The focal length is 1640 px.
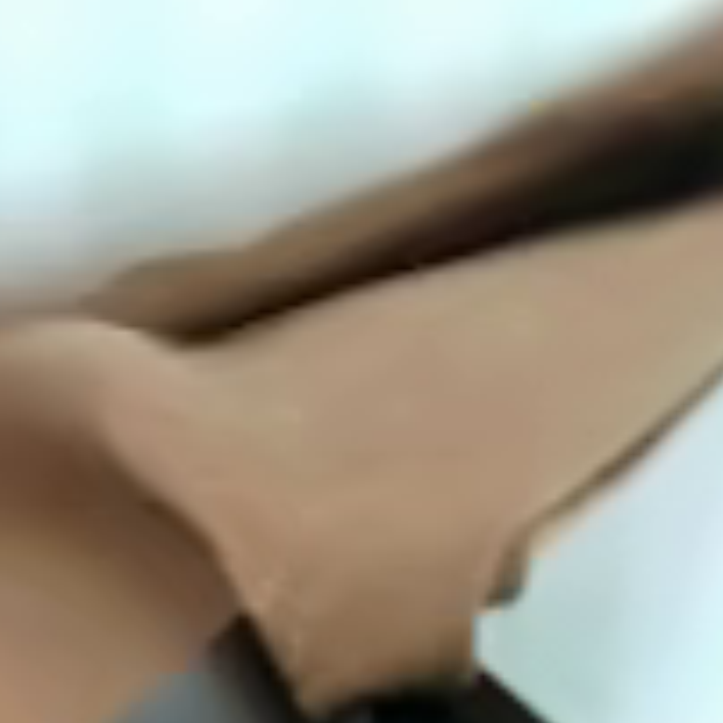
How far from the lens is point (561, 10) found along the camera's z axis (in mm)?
499

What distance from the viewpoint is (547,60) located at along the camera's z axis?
499mm

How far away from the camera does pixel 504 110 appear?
0.501 meters

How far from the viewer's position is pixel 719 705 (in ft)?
1.567

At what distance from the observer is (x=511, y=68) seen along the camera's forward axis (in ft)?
1.652

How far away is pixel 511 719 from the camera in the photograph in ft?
0.495
